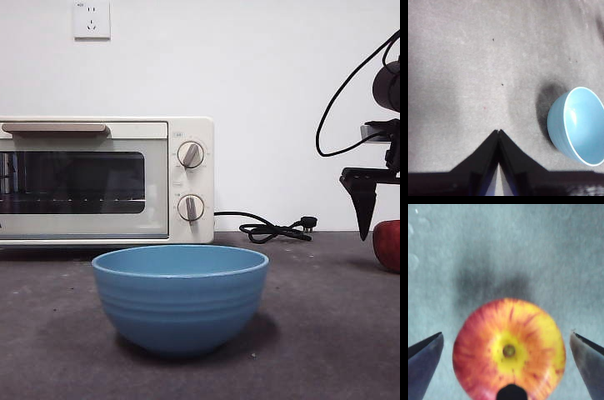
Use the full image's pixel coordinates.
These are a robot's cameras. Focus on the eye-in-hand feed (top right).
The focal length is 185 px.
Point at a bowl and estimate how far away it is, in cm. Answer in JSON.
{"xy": [579, 125], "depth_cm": 34.3}
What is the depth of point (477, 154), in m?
0.094
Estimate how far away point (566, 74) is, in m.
0.374
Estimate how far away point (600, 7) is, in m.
0.538
